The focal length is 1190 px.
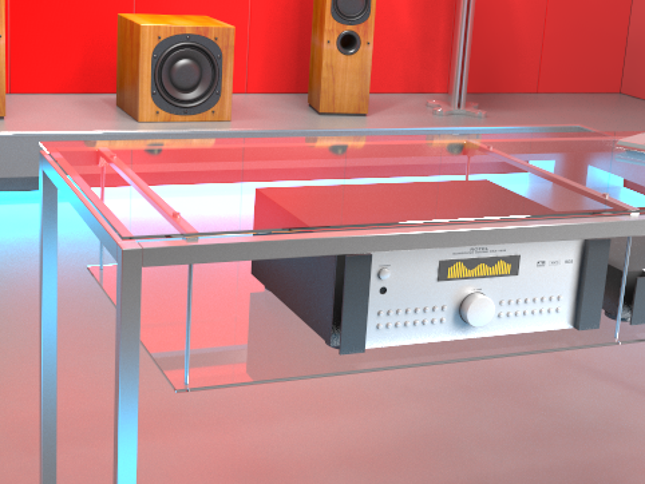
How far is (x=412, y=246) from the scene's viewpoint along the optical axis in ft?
5.20

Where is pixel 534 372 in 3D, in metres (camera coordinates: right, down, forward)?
(0.53, 0.32, 2.93)

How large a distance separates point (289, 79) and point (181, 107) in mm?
669

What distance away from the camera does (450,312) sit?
169 cm

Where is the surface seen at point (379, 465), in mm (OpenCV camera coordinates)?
(115, 452, 2400)

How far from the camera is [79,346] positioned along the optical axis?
2918mm

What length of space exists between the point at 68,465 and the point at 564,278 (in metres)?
1.09

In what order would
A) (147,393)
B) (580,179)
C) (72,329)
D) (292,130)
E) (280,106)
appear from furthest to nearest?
(280,106), (292,130), (72,329), (147,393), (580,179)

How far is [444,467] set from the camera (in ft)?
7.90

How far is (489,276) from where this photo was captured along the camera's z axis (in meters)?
1.70

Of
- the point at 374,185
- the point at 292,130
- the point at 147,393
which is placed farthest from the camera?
the point at 292,130

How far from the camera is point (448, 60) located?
5.52m

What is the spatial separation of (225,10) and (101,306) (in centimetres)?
218

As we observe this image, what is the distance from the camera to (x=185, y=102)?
4448 mm

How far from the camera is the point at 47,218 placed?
6.30 ft

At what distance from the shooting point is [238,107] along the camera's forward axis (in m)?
4.84

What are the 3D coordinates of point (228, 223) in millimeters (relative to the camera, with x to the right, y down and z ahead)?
(-119, -23, 1507)

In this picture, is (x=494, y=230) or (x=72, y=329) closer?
(x=494, y=230)

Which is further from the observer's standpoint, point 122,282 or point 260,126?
point 260,126

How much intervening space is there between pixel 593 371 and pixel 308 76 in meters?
2.64

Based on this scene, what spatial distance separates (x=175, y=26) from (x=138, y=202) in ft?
9.44

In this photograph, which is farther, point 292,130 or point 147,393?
point 292,130

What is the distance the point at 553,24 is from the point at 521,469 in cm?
367
